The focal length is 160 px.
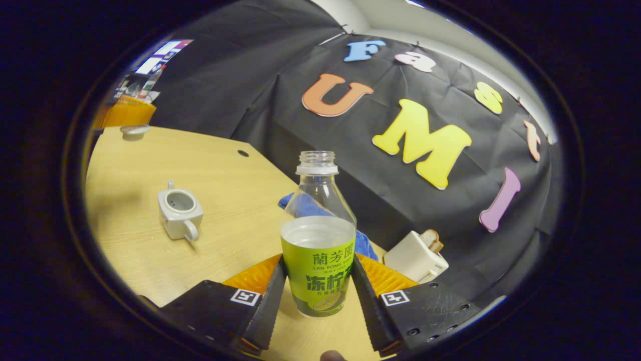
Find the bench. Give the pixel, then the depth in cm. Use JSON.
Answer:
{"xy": [235, 200], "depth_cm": 36.2}

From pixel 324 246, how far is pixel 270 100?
3.401 ft

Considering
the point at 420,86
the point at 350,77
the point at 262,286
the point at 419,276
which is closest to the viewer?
the point at 262,286

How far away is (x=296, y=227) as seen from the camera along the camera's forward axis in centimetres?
10.5

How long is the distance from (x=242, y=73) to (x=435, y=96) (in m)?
1.073

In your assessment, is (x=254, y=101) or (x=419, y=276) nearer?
(x=419, y=276)

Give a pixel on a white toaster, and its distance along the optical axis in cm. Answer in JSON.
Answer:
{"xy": [414, 255], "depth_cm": 34.7}

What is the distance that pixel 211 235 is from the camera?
0.725 ft

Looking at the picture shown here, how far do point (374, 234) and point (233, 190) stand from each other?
527 millimetres

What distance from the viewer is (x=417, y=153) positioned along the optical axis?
53.0 centimetres

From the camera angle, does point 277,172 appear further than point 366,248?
Yes

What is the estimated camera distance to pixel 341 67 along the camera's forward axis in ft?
2.321

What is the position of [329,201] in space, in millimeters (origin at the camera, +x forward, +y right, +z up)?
(112, 5, -14)

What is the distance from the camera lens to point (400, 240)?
1.737 feet

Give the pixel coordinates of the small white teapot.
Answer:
[179,213]

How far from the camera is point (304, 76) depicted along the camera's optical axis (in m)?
0.775

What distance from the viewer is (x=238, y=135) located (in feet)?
3.015

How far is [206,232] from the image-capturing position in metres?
0.219

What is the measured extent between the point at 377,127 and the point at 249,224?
61.1 centimetres

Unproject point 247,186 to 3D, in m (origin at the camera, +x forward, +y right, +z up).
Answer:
(0.465, -0.231, -0.008)

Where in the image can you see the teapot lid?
[133, 132]

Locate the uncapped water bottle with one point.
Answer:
(317, 245)
